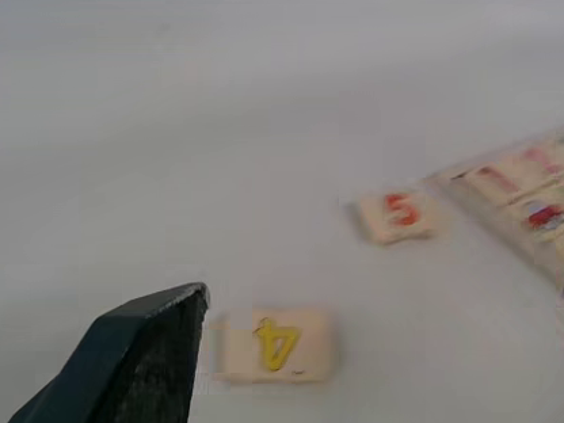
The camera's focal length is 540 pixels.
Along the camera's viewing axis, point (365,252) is 21.8 cm out.
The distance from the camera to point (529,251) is 22.5 cm.
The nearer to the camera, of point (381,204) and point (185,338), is point (185,338).
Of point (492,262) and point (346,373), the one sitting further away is point (492,262).
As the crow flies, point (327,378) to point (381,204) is 9.3 cm.
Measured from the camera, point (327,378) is 17.2 cm away.
